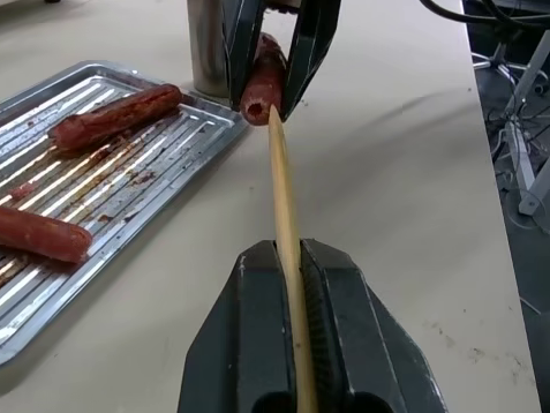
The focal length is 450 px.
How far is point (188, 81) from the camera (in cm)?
35.7
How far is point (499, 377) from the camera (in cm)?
16.7
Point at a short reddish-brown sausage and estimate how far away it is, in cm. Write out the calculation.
Location: (263, 90)
Edges: (250, 76), (281, 85)
Size in the image = √((281 − 250)² + (85 − 76)²) = 32 px
Physical size ≈ 1.2 cm
Distance from the camera = focal length × physical size ÷ size in the image = 450 × 1.2 ÷ 32 = 16.9 cm
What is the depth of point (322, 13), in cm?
17.5
